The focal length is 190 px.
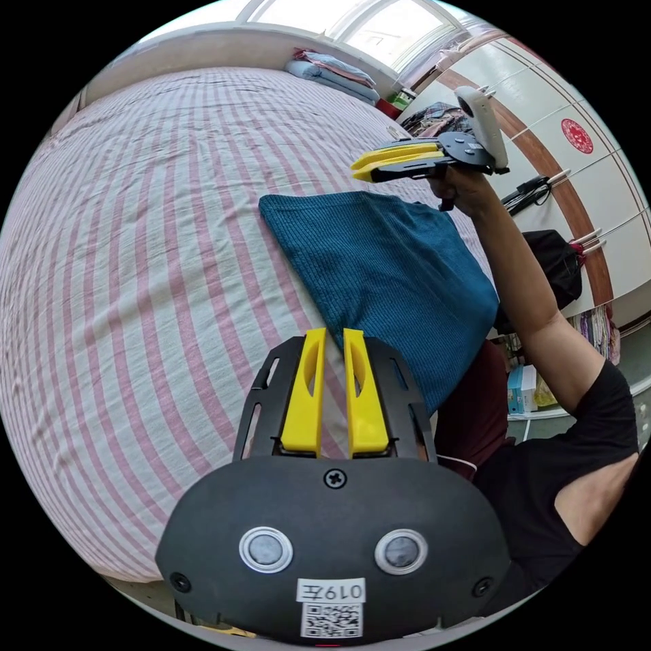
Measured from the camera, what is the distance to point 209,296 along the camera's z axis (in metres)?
0.228

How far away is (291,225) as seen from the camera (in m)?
0.288

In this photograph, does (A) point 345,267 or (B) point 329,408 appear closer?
(B) point 329,408

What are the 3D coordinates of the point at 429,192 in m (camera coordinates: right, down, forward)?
(0.486, -0.629, 0.695)

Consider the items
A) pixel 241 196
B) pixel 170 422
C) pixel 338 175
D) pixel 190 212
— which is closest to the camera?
pixel 170 422

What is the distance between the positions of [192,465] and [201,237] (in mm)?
306

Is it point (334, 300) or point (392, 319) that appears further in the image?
point (392, 319)

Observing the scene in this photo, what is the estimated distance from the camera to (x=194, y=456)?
15.7cm

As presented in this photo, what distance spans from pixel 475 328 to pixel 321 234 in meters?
0.455

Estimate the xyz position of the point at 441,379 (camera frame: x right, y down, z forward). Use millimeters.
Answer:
(223, 102, 319)

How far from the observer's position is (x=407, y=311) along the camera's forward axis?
345 mm

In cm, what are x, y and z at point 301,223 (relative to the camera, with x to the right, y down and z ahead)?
(-4.2, -17.3, 29.9)

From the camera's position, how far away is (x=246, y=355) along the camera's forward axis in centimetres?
22.5

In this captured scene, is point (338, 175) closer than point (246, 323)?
No

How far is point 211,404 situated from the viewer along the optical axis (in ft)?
0.617

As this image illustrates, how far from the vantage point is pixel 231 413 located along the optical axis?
19.5 cm

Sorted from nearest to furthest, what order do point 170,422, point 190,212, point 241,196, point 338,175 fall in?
point 170,422 → point 190,212 → point 241,196 → point 338,175

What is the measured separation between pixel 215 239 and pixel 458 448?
94.1 centimetres

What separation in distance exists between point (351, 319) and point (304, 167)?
38.5 cm

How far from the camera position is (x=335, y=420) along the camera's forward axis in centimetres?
25.1

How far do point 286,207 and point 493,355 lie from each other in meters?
0.836

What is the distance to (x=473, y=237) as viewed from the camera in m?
0.790

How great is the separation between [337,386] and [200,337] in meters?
0.195
